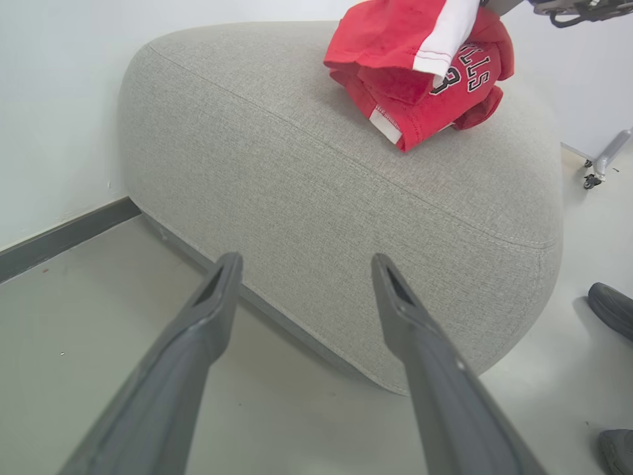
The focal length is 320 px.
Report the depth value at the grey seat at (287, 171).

31.8 centimeters or so.

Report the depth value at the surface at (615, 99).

122.6 centimeters or so.

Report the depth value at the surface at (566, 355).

63.3 centimeters or so.

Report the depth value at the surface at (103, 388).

37.8 centimeters or so.

